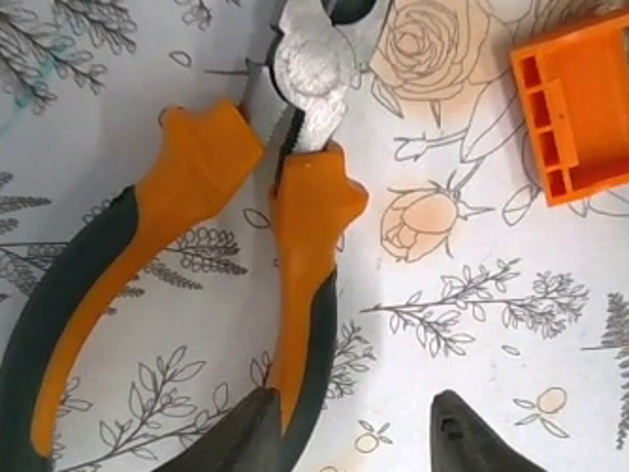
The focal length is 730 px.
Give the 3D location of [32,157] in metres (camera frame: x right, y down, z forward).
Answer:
(-0.054, -0.015, 0.147)

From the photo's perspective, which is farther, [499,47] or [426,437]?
[426,437]

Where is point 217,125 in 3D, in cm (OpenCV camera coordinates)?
(-1.7, -1.9, 13.4)

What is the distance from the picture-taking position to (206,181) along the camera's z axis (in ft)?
0.443

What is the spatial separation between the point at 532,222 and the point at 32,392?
0.116 metres

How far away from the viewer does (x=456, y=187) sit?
0.167 metres

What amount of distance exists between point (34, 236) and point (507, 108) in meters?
0.104

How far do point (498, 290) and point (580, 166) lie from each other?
0.035 metres

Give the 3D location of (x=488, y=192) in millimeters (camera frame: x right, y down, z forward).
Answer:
(40, -10, 169)

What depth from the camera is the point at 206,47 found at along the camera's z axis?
0.486ft

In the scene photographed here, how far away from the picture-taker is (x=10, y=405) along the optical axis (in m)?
0.148

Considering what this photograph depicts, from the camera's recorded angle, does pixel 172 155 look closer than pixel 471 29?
Yes

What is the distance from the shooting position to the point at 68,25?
5.60 inches

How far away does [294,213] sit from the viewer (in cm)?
14.6

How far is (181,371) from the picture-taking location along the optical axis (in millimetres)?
164

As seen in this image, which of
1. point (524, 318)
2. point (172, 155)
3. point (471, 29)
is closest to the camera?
point (172, 155)

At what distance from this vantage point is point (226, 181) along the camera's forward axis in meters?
0.136

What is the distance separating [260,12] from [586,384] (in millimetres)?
125

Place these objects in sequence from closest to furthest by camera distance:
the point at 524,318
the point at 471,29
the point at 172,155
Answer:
the point at 172,155, the point at 471,29, the point at 524,318

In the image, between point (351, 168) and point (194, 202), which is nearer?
point (194, 202)

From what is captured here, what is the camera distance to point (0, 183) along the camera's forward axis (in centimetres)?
14.7

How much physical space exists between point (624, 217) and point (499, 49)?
0.054m

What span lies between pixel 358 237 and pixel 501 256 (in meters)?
0.036
